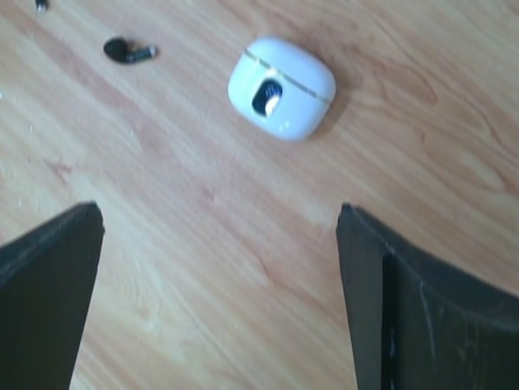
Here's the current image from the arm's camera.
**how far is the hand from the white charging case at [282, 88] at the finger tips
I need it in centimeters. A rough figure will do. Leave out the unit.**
12

